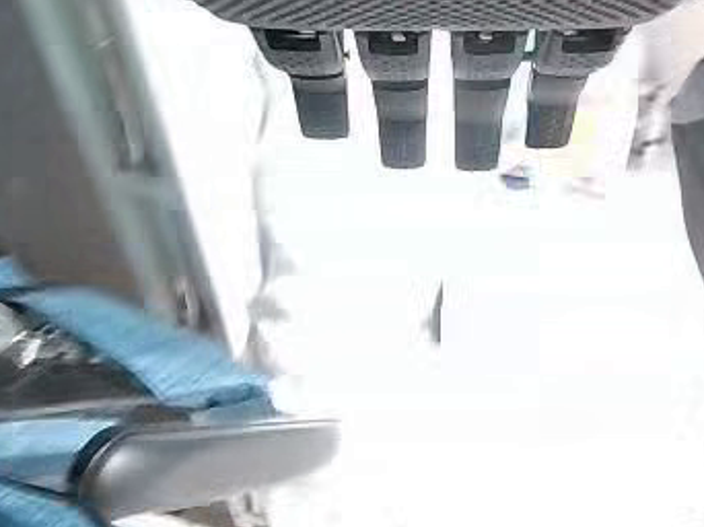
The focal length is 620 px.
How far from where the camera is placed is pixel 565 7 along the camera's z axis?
0.228 ft

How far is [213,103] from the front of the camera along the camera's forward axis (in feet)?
2.00

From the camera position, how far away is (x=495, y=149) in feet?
0.54

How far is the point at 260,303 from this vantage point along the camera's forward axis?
0.75 metres

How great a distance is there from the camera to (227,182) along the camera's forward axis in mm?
656

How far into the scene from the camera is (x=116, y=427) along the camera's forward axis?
406 mm
